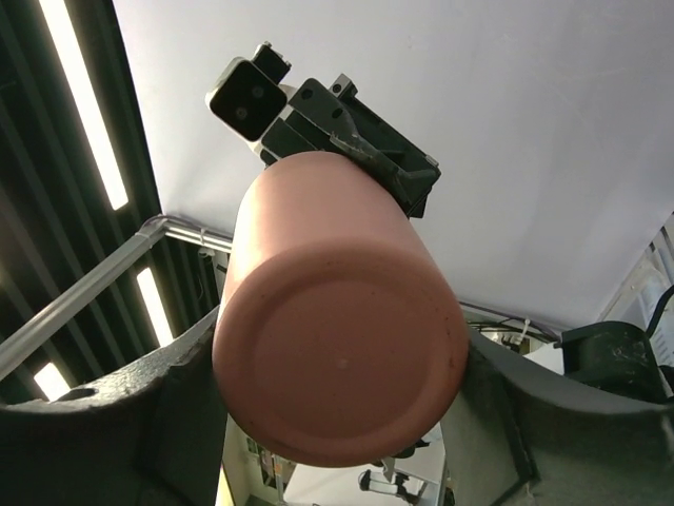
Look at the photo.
Prompt: How far off is the surface at 62,172 from whoever took this picture?
Response: 185 cm

Prompt: Nearer to camera: the surface at 52,355, or the surface at 429,392?
Response: the surface at 429,392

Prompt: Compute the depth of the surface at 609,212 in camera coordinates.
Response: 61 cm

Prompt: Find the distance between the surface at 184,468 and the camera.
Response: 8 cm

Prompt: Is the surface at 559,454 more than 10 cm from where the picture was taken? True or false?
Response: false

Prompt: Range to the surface at 201,358?
Response: 10 cm

Prompt: The surface at 559,454 and the surface at 184,468: distance?
Response: 7 cm

